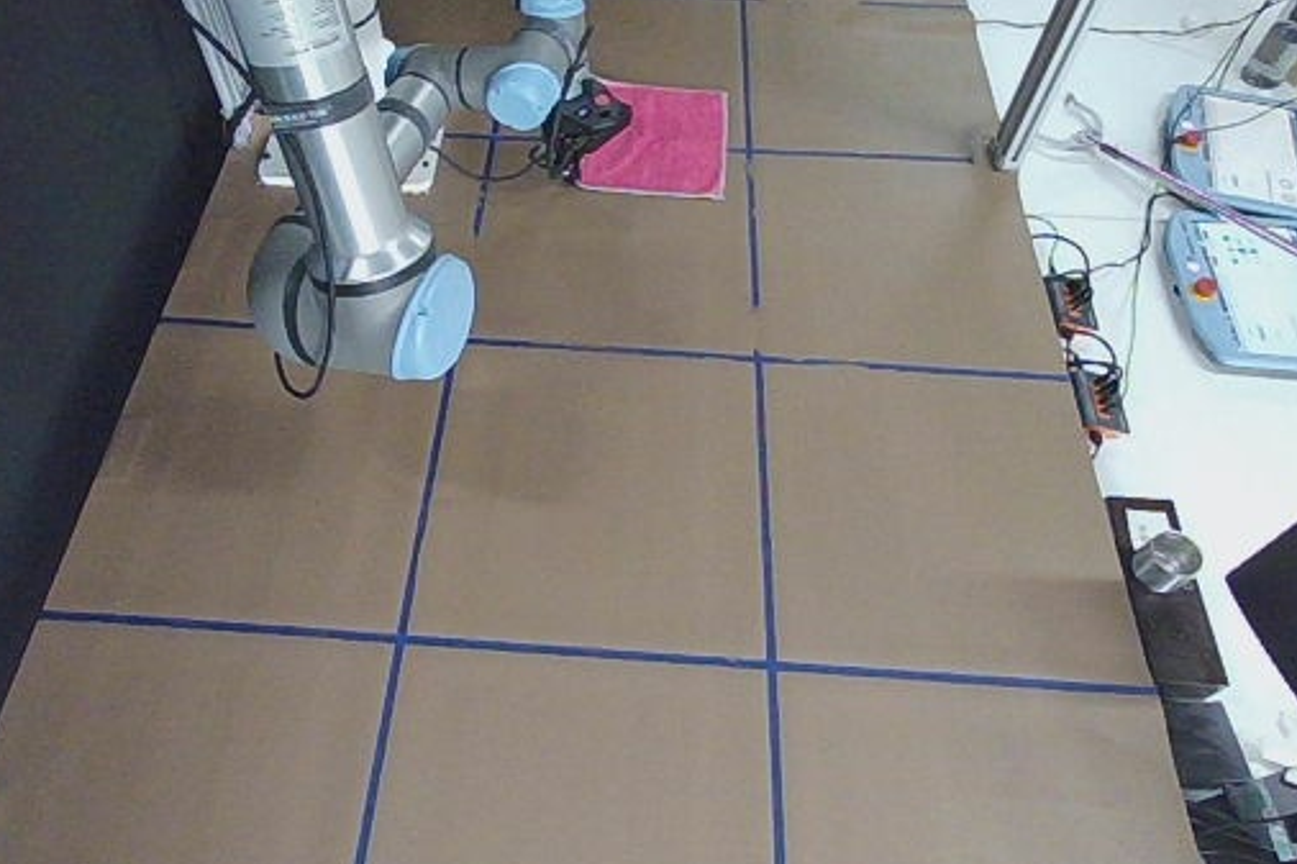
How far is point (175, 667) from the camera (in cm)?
100.4
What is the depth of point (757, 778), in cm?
93.9
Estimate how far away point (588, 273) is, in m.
1.317
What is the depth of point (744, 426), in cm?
117.9
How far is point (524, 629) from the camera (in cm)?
102.7
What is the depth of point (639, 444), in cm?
116.0
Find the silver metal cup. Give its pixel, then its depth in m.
(1170, 560), 1.087 m
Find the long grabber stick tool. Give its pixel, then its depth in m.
(1095, 134), 1.617 m
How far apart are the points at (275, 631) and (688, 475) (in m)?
0.498
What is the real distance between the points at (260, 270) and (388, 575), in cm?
37.0
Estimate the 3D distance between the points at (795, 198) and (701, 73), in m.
0.318
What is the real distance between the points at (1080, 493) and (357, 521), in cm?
85.2
